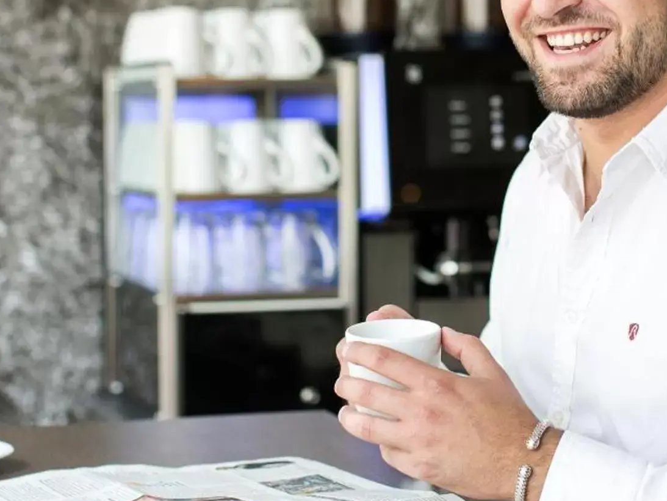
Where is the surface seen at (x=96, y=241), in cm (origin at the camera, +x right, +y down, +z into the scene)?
(-61, -2, 425)

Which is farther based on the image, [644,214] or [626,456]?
[644,214]

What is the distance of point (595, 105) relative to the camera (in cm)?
173

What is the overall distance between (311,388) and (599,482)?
2.42 m

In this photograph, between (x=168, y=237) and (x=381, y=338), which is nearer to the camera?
(x=381, y=338)

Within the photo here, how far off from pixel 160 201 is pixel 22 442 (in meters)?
1.79

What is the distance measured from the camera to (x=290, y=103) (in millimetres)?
3932

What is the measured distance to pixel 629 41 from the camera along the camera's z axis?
170 centimetres

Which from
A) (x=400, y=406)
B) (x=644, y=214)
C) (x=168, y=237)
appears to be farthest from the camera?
(x=168, y=237)

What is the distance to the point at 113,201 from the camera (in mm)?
4171

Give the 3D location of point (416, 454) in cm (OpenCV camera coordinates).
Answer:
(7, 17, 139)

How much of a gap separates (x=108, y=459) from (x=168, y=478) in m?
0.20

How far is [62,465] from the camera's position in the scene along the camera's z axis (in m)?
1.74

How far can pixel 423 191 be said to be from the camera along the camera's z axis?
383 cm

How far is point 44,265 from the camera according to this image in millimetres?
4229

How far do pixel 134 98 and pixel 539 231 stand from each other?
2230 millimetres

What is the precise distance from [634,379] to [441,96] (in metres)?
2.30

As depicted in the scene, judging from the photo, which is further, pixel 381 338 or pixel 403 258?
pixel 403 258

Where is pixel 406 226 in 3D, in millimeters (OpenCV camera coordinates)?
(175, -57, 3877)

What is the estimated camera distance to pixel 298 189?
3.74 m

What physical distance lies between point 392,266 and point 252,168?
1.39ft

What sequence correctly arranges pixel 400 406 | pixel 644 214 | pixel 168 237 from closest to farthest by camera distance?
pixel 400 406 < pixel 644 214 < pixel 168 237

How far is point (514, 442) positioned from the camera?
1.40 metres
